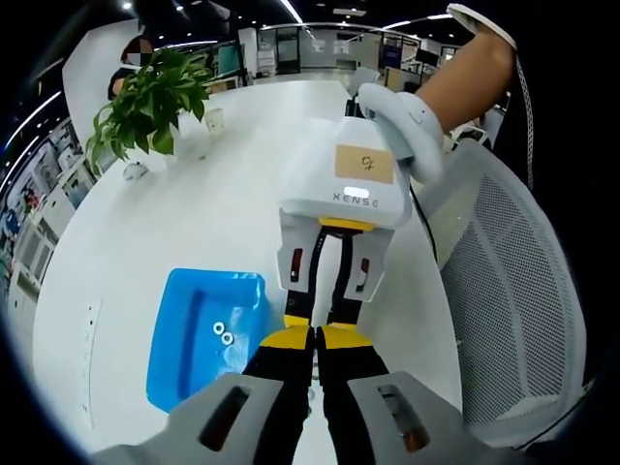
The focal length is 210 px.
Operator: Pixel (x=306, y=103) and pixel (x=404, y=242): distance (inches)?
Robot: 29.7 inches.
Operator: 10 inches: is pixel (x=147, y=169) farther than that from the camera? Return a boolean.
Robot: True
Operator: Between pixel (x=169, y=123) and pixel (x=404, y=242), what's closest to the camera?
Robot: Pixel (x=404, y=242).
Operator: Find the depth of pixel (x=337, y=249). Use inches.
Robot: 11.0 inches.
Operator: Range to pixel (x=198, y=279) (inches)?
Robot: 8.2 inches.
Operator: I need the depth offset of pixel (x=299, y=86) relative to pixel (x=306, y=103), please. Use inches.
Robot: 11.4 inches.
